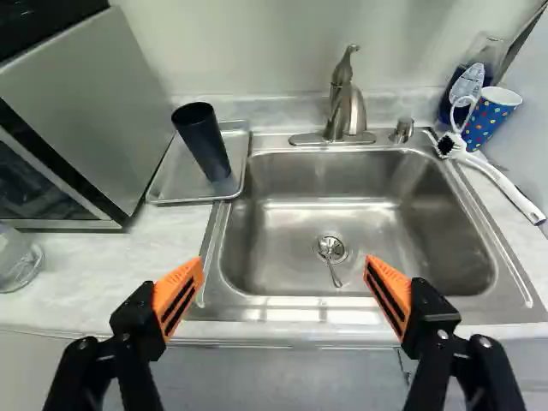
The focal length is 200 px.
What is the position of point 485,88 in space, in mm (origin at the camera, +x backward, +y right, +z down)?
(-477, 491, -302)

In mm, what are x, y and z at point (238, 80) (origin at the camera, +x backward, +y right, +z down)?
(-589, -125, -384)

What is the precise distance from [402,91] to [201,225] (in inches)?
26.18

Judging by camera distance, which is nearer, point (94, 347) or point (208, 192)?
point (94, 347)

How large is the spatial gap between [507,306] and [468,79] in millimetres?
525

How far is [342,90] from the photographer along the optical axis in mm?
474

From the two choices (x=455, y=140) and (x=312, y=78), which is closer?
(x=455, y=140)

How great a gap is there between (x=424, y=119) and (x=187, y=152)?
736 millimetres

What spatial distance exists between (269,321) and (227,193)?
12.00 inches

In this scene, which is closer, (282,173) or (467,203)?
(467,203)

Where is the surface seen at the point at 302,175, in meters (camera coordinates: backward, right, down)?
(-0.664, 0.067, -0.122)

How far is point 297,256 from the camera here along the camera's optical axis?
0.634 m

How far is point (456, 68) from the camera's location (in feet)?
1.689

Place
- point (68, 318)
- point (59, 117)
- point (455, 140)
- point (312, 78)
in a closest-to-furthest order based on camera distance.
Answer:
1. point (59, 117)
2. point (68, 318)
3. point (455, 140)
4. point (312, 78)

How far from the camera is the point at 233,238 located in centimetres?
48.5

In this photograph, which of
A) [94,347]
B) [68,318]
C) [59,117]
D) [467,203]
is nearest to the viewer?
[94,347]

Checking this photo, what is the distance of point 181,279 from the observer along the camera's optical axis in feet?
0.481

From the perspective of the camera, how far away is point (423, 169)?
572 millimetres

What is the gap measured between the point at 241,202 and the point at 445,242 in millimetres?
522

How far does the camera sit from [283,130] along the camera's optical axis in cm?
66.1

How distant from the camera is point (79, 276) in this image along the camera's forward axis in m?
0.409

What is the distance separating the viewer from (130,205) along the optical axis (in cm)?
45.0

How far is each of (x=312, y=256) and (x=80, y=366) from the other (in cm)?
58.0
